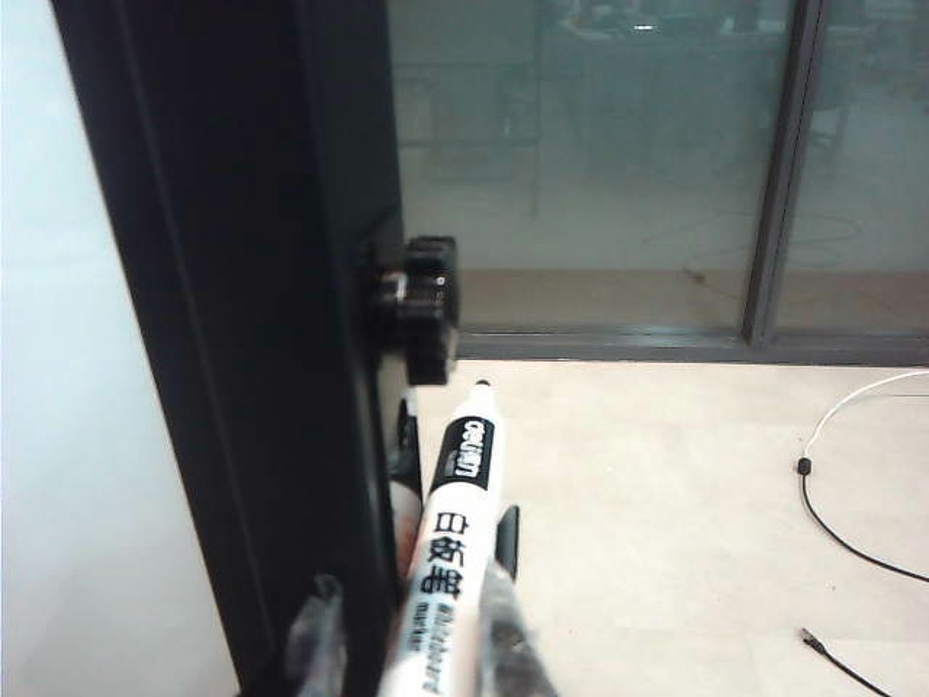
Input: I'd like the real length of the black knob-like bracket, please.
Output: 21mm
Input: Report the point-to-point distance between the black knob-like bracket seen at (412, 299) and the pen seen at (463, 465).
Output: 56mm
Input: Need the farther of the black knob-like bracket and the pen from the camera.
Output: The pen
